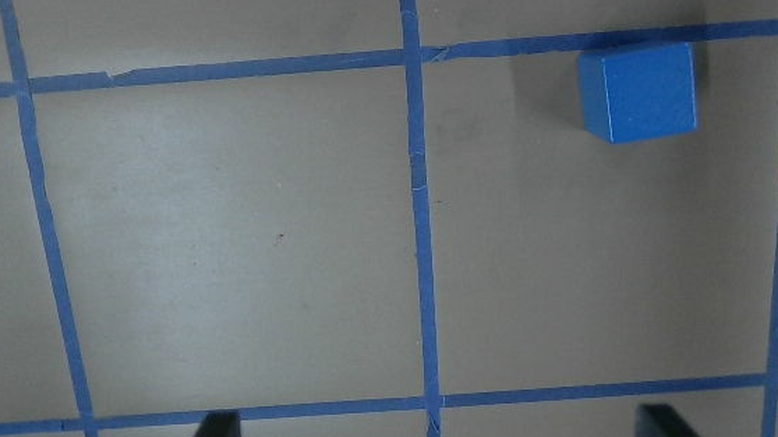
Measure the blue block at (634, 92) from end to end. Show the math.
Physical span ≈ 6.1 cm
Edges: (582, 99), (693, 85)
Span in the image = sqrt((693 - 582)^2 + (99 - 85)^2) = 112 px
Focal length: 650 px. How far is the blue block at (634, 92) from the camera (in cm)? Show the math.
Distance from the camera = focal length * physical span / span in the image = 650 * 6.1 / 112 = 35.4 cm
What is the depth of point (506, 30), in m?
0.393
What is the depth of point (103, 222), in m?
0.424
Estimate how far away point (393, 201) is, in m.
0.419
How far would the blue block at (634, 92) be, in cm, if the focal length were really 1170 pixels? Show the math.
Distance from the camera = focal length * physical span / span in the image = 1170 * 6.1 / 112 = 63.7 cm
